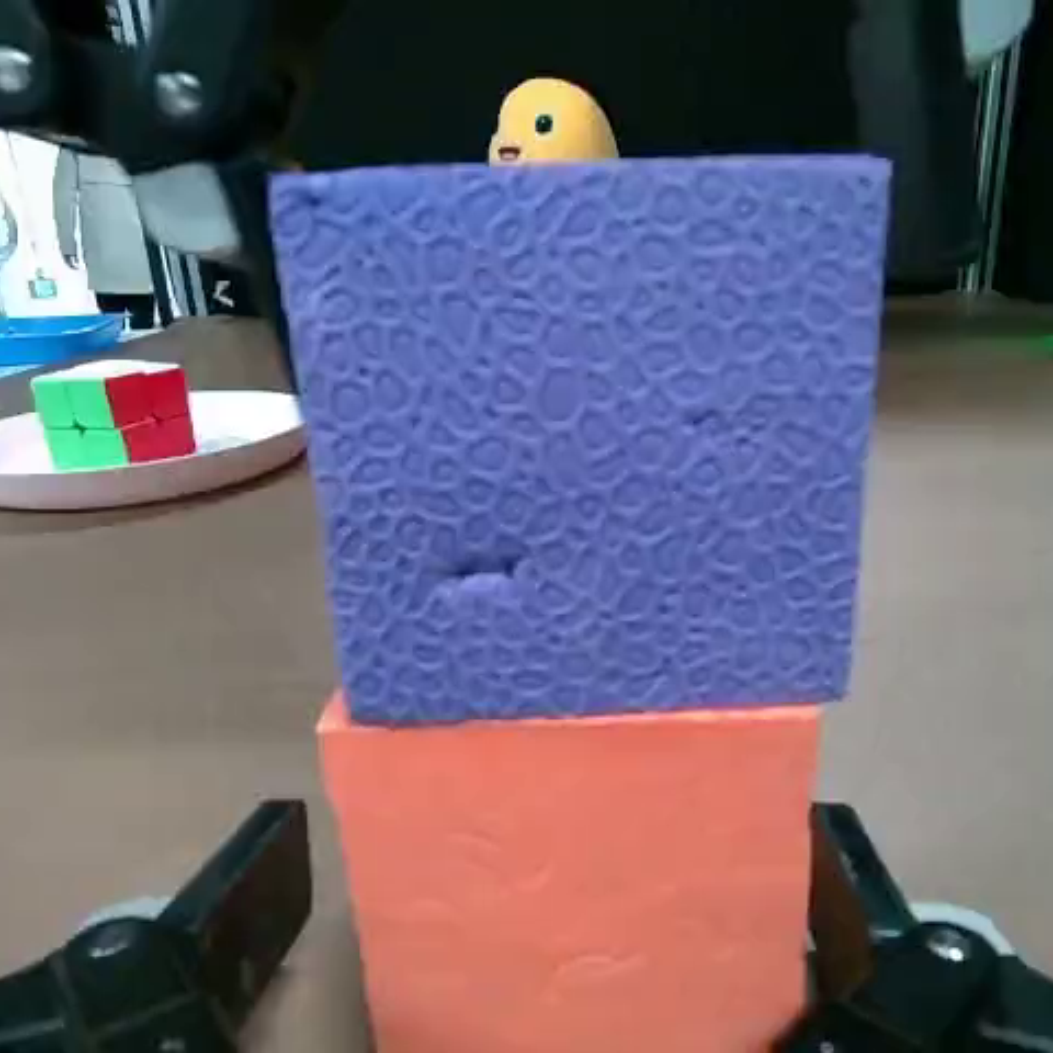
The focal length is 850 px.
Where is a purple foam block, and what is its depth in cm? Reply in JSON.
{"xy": [595, 428], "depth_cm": 8.9}
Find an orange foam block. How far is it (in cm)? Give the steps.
Position in the image: (573, 878)
Opposite edges: (347, 871), (806, 884)
Size in the image = √((806 - 347)² + (884 - 871)²) = 459 px
Actual size ≈ 5.9 cm
Distance = focal length × actual size / size in the image = 850 × 5.9 / 459 = 10.9 cm
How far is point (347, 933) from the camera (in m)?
0.15
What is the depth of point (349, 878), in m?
0.11
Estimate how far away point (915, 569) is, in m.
0.30
